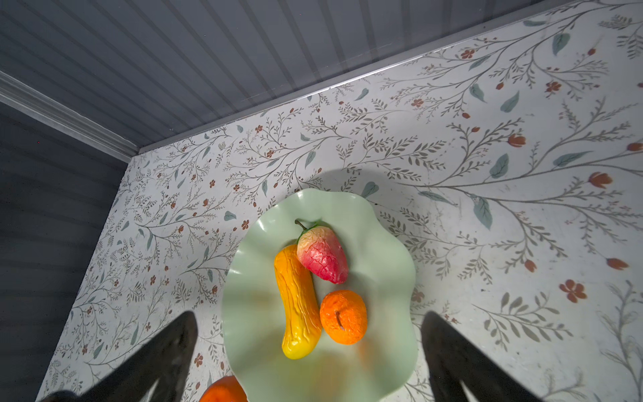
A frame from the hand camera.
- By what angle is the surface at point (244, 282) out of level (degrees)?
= 48
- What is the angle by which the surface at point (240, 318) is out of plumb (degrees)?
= 35
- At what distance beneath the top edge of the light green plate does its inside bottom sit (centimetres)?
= 5.8
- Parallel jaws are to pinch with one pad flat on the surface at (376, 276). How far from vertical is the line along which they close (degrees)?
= 45
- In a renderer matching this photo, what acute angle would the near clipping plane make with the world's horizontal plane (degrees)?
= 32
